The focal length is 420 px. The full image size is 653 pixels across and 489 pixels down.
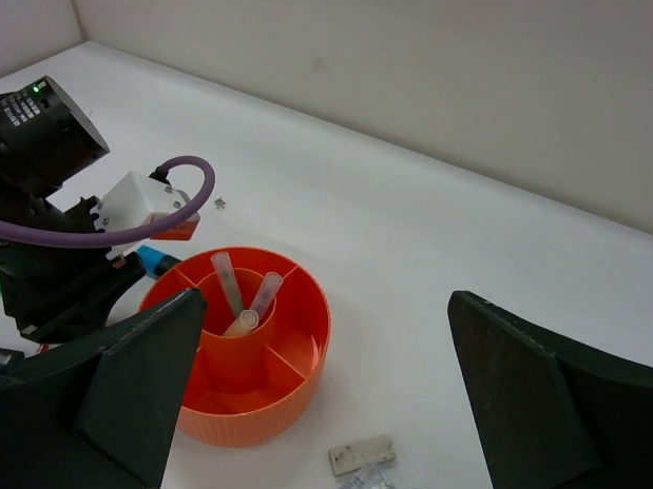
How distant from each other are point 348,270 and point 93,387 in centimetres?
40.7

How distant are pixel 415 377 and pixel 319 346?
10.2 cm

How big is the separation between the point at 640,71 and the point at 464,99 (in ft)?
0.66

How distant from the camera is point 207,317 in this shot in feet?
1.05

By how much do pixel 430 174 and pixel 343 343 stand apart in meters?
0.32

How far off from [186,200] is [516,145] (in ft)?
1.58

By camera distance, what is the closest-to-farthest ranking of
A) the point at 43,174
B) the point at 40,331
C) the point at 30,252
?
the point at 43,174
the point at 30,252
the point at 40,331

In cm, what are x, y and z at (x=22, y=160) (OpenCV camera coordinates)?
(-17.5, -4.8, 23.5)

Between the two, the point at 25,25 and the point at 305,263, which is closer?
the point at 305,263

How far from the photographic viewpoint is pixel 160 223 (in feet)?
0.91

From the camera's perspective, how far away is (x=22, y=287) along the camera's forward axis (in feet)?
0.97

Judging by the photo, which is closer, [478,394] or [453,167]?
[478,394]

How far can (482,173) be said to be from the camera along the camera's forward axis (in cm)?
65.0

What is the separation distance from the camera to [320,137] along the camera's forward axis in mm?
660

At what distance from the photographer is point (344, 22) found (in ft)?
1.91

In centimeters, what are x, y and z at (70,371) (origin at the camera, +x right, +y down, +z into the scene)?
(-4.7, 2.4, 7.6)

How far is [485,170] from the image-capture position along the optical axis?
644mm

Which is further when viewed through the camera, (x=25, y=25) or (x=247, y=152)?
(x=25, y=25)

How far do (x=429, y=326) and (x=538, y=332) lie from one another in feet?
1.16

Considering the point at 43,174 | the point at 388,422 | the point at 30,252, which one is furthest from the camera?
the point at 388,422

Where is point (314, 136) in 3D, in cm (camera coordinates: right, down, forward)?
(-1.9, -17.2, 66.1)

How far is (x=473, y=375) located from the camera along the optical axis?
0.12 metres

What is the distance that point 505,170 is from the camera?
2.070 feet
